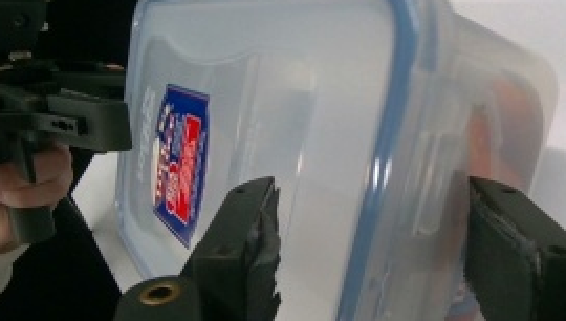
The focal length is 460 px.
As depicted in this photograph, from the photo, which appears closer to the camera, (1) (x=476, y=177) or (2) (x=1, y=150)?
(1) (x=476, y=177)

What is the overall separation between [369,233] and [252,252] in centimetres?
2.1

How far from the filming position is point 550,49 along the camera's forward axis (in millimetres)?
165

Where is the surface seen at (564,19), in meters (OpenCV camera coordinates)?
(0.107, -0.054, 0.166)

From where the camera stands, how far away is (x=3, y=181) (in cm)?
27.3

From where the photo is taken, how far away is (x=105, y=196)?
488 millimetres

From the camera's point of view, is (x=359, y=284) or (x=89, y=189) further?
(x=89, y=189)

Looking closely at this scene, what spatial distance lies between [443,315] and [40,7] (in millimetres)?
279

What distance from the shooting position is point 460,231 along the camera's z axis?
0.095 meters

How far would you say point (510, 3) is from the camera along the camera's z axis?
18.8cm

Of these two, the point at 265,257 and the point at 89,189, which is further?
the point at 89,189

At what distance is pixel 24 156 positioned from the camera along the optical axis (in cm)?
24.1

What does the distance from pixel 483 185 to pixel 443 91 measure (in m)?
0.022

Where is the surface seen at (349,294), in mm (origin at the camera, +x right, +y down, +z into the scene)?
(12, 25, 82)

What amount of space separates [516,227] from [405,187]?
0.79 inches

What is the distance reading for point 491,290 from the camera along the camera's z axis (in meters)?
0.078

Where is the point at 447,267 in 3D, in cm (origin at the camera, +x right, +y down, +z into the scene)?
(3.6, 2.3, 9.5)

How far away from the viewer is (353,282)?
82 millimetres

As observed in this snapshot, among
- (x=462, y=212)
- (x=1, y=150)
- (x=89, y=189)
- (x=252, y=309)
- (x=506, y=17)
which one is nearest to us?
(x=252, y=309)

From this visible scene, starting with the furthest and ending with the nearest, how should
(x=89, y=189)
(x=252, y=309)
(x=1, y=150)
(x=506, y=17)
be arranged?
(x=89, y=189)
(x=1, y=150)
(x=506, y=17)
(x=252, y=309)

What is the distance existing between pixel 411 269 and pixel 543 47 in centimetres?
12.8

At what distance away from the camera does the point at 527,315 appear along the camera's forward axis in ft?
0.214
